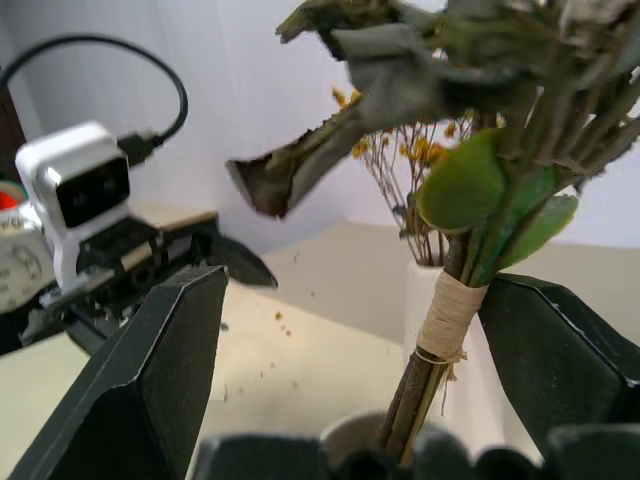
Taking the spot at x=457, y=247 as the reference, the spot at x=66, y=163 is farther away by 10.6 centimeters.
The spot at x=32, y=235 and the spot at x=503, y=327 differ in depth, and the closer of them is the spot at x=503, y=327.
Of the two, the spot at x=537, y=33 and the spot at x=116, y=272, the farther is the spot at x=116, y=272.
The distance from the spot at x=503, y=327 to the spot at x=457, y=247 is 2.0 centimeters.
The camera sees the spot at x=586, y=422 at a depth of 6.4 centimeters.
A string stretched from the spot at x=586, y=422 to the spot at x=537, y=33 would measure 6.8 centimeters.
